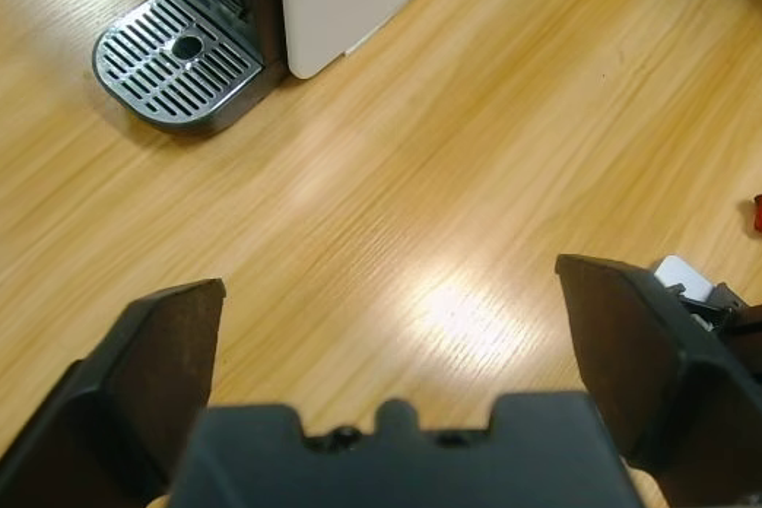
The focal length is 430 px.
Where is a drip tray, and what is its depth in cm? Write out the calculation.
Position in the image: (164, 59)
Opposite edges: (119, 21), (221, 108)
Span in the image = √((221 − 119)² + (108 − 21)²) = 134 px
Physical span ≈ 8.4 cm
Distance = focal length × physical span ÷ span in the image = 430 × 8.4 ÷ 134 = 27.0 cm
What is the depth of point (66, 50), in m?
0.280
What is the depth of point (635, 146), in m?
0.340
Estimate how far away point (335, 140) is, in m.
0.299
